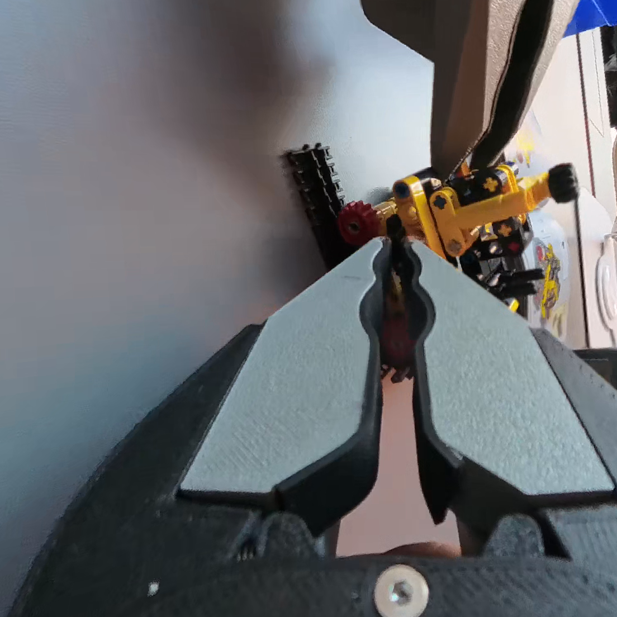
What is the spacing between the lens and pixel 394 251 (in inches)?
5.46

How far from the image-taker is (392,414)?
189mm

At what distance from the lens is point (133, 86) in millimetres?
126

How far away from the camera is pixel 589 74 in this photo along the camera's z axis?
52.8 cm

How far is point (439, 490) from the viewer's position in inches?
2.85

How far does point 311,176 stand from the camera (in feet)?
0.538

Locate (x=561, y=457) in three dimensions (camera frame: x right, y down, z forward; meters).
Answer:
(0.039, 0.023, 0.064)

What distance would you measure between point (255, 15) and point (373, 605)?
0.170 metres

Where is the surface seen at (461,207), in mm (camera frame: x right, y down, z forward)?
(53, -35, 146)

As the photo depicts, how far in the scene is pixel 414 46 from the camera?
0.145m

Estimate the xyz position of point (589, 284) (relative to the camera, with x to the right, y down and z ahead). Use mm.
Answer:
(299, -26, 428)

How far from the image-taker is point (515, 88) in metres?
0.154

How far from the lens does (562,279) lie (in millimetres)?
321
